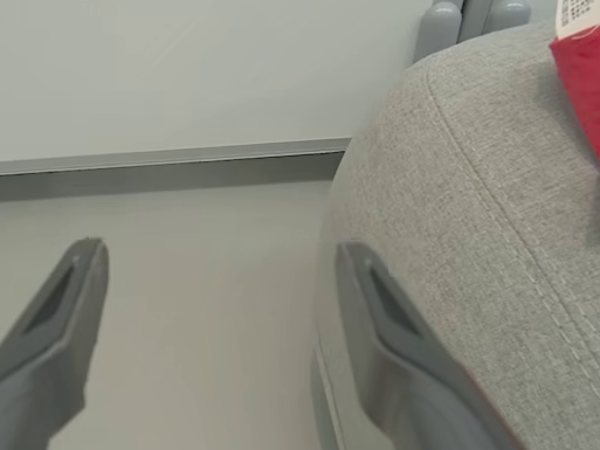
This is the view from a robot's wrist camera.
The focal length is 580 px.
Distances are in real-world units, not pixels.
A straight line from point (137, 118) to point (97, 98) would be 4.9 cm long.
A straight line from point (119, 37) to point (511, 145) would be 41.7 cm long.
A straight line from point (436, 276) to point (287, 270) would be 38.6 cm long.
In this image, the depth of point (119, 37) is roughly 54.4 cm.
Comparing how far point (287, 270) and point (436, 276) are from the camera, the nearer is point (436, 276).
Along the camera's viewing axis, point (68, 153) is 62.8 cm out.
